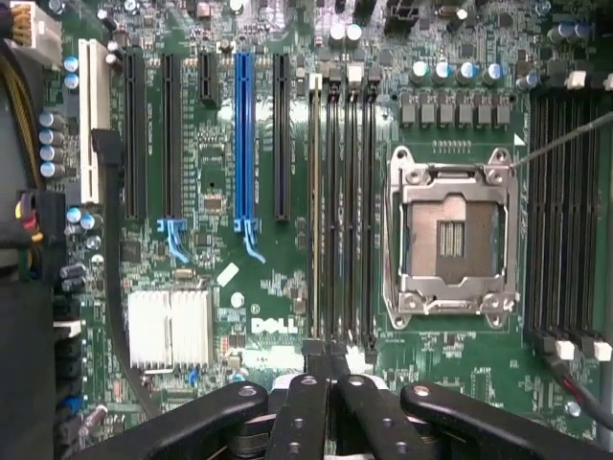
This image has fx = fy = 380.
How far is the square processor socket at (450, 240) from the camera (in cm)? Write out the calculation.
True span: about 8.4 cm
Edge pixels: (450, 165), (450, 314)
Span in the image = 314 - 165 = 149 px
Depth = focal length * true span / span in the image = 380 * 8.4 / 149 = 21.4 cm
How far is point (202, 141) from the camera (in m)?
0.213
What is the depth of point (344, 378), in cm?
11.3
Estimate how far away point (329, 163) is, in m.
0.211
